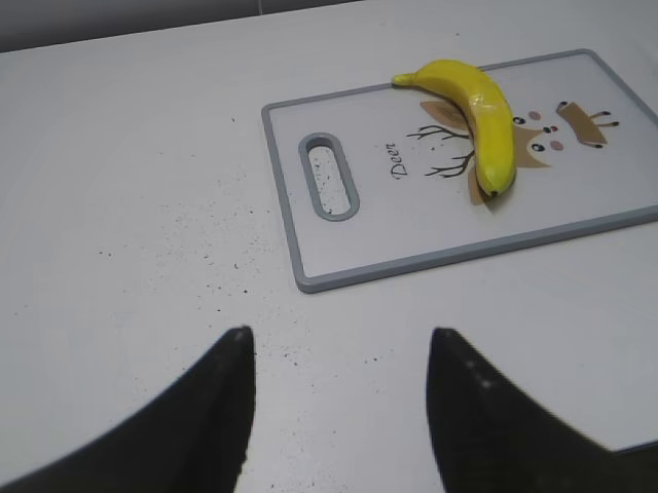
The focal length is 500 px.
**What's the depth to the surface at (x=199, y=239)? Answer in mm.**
Maybe 428mm.

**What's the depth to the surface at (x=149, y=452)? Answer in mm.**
Maybe 69mm.

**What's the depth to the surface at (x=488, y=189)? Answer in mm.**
Maybe 406mm.

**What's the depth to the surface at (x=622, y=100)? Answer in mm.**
Maybe 497mm.

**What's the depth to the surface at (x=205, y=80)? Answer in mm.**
Maybe 566mm.

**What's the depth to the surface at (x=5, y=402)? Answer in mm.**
Maybe 349mm.

